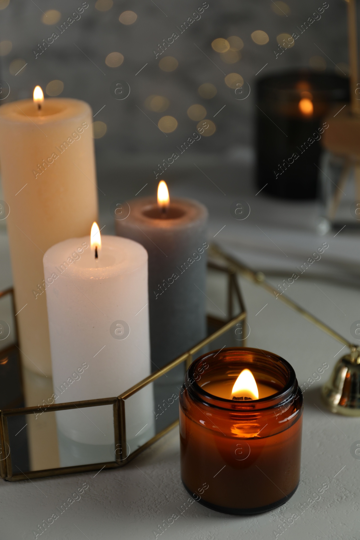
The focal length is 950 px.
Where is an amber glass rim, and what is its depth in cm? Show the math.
Position in the image: (246, 354)
Opposite edges: (185, 376), (297, 381)
Span in pixels = √((297 − 185)² + (381 − 376)²) = 112 px
True span ≈ 6.5 cm
Depth = focal length × true span / span in pixels = 950 × 6.5 / 112 = 55.1 cm
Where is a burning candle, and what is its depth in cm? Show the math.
Position in the image: (99, 335)
Opposite edges: (94, 223), (108, 459)
Span in pixels = √((108 − 94)² + (459 − 223)²) = 236 px
True span ≈ 14.7 cm
Depth = focal length × true span / span in pixels = 950 × 14.7 / 236 = 59.2 cm
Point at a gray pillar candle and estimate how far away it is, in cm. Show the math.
Position in the image: (172, 271)
Opposite edges: (155, 198), (180, 354)
Span in pixels = √((180 − 155)² + (354 − 198)²) = 158 px
True span ≈ 10.8 cm
Depth = focal length × true span / span in pixels = 950 × 10.8 / 158 = 64.9 cm
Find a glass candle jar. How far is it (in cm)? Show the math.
Position in the image: (241, 433)
Opposite edges: (236, 347), (244, 514)
Span in pixels = √((244 − 236)² + (514 − 347)²) = 167 px
True span ≈ 9.6 cm
Depth = focal length × true span / span in pixels = 950 × 9.6 / 167 = 54.6 cm
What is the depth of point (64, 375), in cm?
59.7
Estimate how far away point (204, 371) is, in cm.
56.7
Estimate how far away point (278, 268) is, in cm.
83.3
